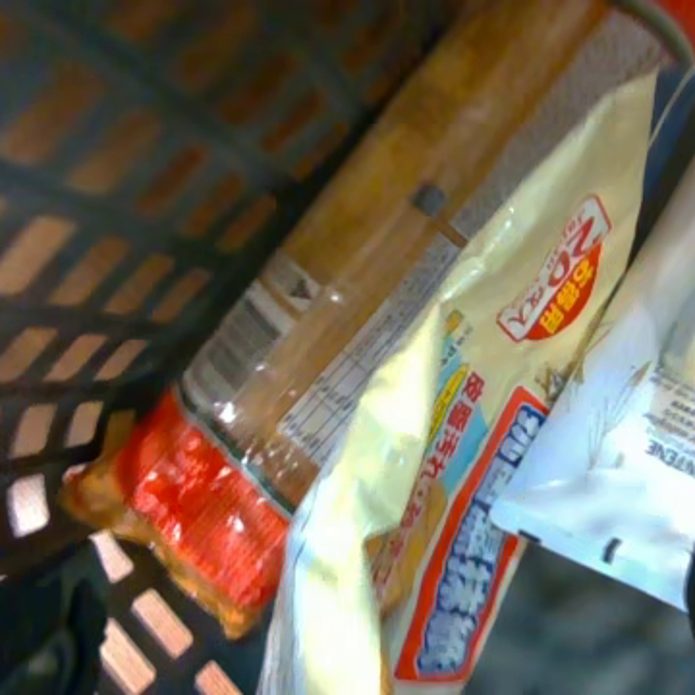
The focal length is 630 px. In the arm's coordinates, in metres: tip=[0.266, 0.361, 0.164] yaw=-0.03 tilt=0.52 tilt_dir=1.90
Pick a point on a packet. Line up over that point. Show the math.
Packet: at (462, 389)
Going straight down, the gripper lands at: (450, 487)
Error right in the image ≈ 0.003 m
Error up in the image ≈ 0.026 m
Image right, in the arm's axes = (cos(yaw), sin(yaw)) = (cos(-0.03), sin(-0.03)) = (1.000, -0.030)
Image up, in the arm's axes = (-sin(yaw), cos(yaw)) = (0.030, 1.000)
Move = error right × image right + error up × image up = 0.003 × (1.000, -0.030) + 0.026 × (0.030, 1.000) = (0.004, 0.026) m
Target = tip + move = (0.266, 0.361) + (0.004, 0.026) = (0.270, 0.387) m
Length of the move = √(0.004² + 0.026²) = 0.026 m
Lined up already (within 0.02 m)? 0.026 ≥ 0.02, so no
